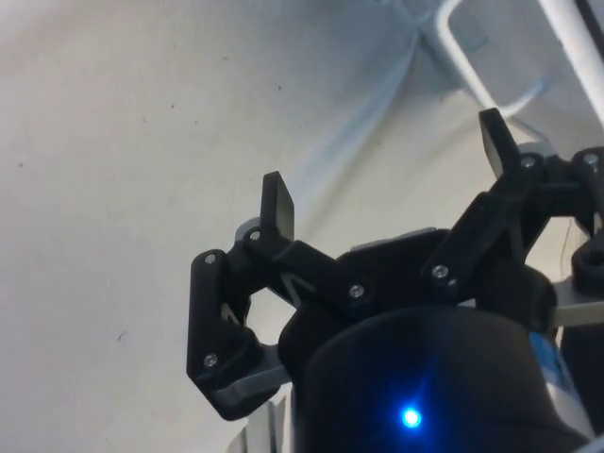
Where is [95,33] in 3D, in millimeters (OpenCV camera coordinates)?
(-174, -170, 485)

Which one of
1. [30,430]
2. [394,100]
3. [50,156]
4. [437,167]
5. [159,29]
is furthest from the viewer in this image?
[30,430]

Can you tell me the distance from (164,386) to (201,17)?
0.426m

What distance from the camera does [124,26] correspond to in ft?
1.597

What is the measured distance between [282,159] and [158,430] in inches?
15.45

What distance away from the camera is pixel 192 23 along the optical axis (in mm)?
496

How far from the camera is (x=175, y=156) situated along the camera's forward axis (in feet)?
1.814

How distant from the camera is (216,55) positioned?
51.4 cm

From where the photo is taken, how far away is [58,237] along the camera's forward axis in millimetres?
569

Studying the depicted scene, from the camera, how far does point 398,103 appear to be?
575 mm

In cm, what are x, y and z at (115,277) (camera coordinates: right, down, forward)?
(-19.8, 4.3, 60.6)

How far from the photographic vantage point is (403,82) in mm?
564

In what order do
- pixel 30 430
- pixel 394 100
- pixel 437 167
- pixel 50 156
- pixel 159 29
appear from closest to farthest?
pixel 159 29, pixel 50 156, pixel 394 100, pixel 437 167, pixel 30 430

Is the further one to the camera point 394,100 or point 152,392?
point 152,392

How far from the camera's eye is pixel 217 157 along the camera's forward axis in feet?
1.845

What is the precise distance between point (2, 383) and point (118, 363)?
12.4cm

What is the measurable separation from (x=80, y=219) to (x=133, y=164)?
0.078 m

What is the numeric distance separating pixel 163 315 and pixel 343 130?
0.932 ft

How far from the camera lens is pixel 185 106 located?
0.531 meters

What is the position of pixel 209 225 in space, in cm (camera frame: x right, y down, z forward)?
(-9.8, -1.2, 59.9)

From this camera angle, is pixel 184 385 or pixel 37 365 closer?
pixel 37 365

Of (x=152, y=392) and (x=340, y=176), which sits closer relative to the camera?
(x=340, y=176)

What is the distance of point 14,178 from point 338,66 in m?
0.317
